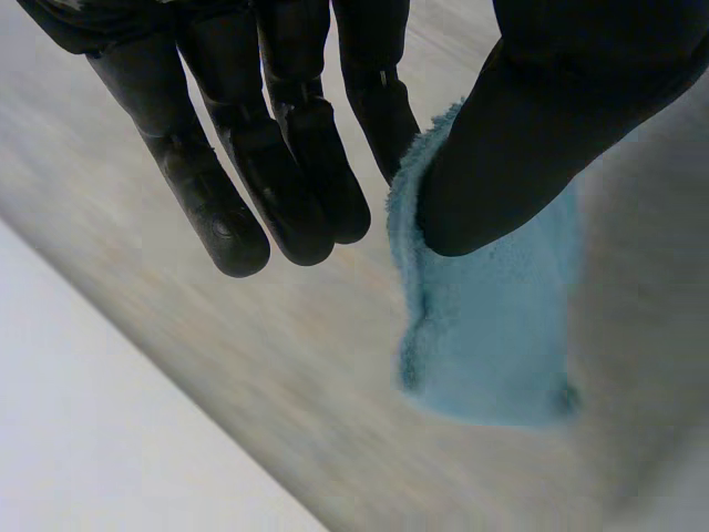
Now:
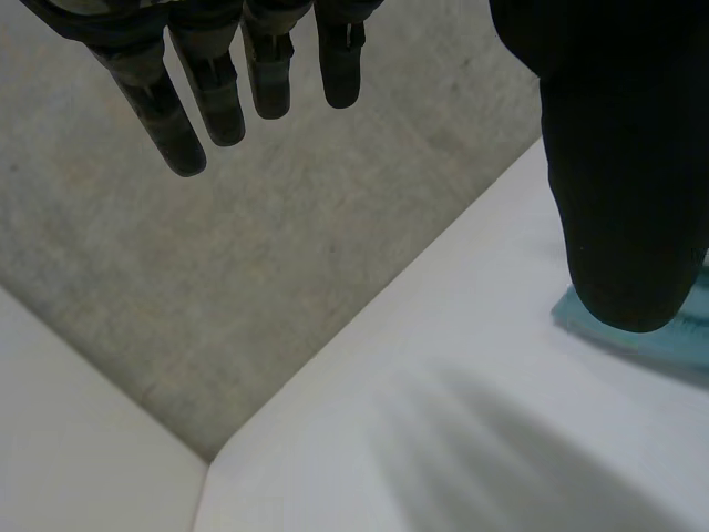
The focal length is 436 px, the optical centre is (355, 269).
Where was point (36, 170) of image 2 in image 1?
[277, 329]
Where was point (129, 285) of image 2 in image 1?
[379, 446]
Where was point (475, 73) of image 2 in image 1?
out of view
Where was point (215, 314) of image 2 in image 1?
[482, 474]
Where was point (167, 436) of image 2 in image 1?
out of view
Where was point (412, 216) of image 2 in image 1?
out of view
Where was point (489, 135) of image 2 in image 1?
out of view
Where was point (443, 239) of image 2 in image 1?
out of view
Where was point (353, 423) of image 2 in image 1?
out of view
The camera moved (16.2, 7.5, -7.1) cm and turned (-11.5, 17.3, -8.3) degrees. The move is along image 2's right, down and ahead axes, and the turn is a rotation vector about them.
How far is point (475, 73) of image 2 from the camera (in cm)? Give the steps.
Same point in image 1: out of view, so can't triangulate
Estimated depth ≈ 67.0 cm
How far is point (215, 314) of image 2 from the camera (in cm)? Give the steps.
Same point in image 1: (482, 474)
Lens distortion: small
Corrected for the turn = (482, 474) rotated by (11.5, -17.3, 8.3) degrees = (321, 376)
Disparity in x = 321 - 215 = 106 px
Pixels from centre = 321 - 355 = -34 px
Depth = (focal length * move right - pixels from centre * move ahead) / disparity = (436 * 16.2 - (-34) * (-7.1)) / 106 = (7063.2 - 241.4) / 106 = 6821.8 / 106 = 64.4 cm
